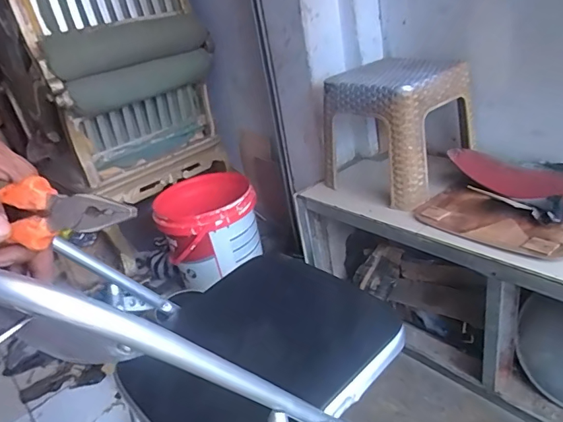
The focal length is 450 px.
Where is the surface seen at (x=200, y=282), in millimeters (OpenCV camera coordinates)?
(-248, 221, 1403)

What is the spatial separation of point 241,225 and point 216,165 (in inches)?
18.95

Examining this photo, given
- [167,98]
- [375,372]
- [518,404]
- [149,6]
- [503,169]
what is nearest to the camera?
[375,372]

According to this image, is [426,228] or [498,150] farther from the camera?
[498,150]

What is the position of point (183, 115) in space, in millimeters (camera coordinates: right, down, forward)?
(-365, -360, 1710)

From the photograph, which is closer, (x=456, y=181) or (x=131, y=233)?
(x=456, y=181)

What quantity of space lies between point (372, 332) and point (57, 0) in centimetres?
132.3

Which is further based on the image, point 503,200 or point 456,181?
point 456,181

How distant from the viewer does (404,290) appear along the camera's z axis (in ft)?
4.04

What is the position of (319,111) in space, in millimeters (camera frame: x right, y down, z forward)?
(106, -277, 1242)

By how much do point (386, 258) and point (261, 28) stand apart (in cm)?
75.3

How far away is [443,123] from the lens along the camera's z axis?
3.925 ft

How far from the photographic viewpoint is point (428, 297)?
46.50 inches

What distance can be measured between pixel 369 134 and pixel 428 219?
0.41 meters

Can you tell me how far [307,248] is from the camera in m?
1.32

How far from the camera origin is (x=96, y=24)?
143.1 centimetres

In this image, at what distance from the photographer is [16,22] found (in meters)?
1.31

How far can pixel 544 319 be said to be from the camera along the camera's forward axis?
909 millimetres

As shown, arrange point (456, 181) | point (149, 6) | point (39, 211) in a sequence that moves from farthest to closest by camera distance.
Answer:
1. point (149, 6)
2. point (456, 181)
3. point (39, 211)

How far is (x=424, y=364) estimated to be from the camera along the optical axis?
1.12 metres

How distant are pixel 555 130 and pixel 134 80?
127.7 centimetres

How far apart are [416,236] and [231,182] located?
2.266 ft

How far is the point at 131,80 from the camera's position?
1511 mm
